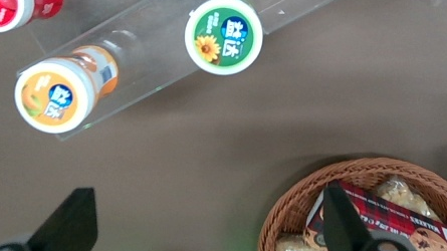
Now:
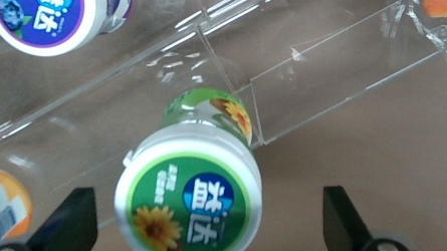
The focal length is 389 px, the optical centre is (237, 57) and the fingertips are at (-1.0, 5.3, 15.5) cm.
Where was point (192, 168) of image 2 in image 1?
[226, 14]
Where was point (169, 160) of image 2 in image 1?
[214, 9]
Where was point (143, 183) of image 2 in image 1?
[200, 22]
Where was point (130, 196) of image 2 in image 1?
[193, 30]
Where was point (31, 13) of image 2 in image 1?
out of view
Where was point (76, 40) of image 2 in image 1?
out of view
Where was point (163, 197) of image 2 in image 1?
[211, 30]
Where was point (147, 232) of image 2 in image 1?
[202, 50]
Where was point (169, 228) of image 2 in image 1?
[213, 47]
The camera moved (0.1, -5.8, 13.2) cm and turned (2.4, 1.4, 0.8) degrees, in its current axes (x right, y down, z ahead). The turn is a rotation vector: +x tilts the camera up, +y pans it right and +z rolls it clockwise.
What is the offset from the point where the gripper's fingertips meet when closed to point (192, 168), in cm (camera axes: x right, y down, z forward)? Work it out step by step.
Match in image 1: (226, 14)
Lens distortion: small
Corrected for the turn = (226, 14) rotated by (-2.4, -1.4, -0.8) degrees = (216, 31)
Disparity in y = 31 - 168 = -137 px
Pixels from centre = 31 - 57 = -26 px
Depth = (focal length * move down - pixels from centre * move ahead) / disparity = (389 * (-5.8) - (-26) * 13.2) / (-137) = (-2256.2 - (-343.2)) / (-137) = -1913 / (-137) = 14.0 cm
Right of the camera = (x - centre x) * depth / focal length = (192 - 237) * 14.0 / 389 = -1.6 cm
Down from the camera = (y - centre y) * depth / focal length = (168 - 57) * 14.0 / 389 = 4.0 cm
Offset = (right, down, depth) - fingertips = (-1.6, 4.0, 14.0) - (-1.0, 5.3, 15.5) = (-0.6, -1.3, -1.5) cm
Between the fingers? maybe
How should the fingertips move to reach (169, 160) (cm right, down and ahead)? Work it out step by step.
Match in image 1: (214, 9)
Lens distortion: small
Corrected for the turn = (214, 9) rotated by (-2.4, -1.4, -0.8) degrees = (204, 26)
Disparity in y = 26 - 160 = -134 px
Pixels from centre = 26 - 57 = -31 px
Depth = (focal length * move down - pixels from centre * move ahead) / disparity = (389 * (-5.8) - (-31) * 13.2) / (-134) = (-2256.2 - (-409.2)) / (-134) = -1847 / (-134) = 13.8 cm
Right of the camera = (x - centre x) * depth / focal length = (169 - 237) * 13.8 / 389 = -2.4 cm
Down from the camera = (y - centre y) * depth / focal length = (160 - 57) * 13.8 / 389 = 3.7 cm
Offset = (right, down, depth) - fingertips = (-2.4, 3.7, 13.8) - (-1.0, 5.3, 15.5) = (-1.4, -1.6, -1.7) cm
Between the fingers? no
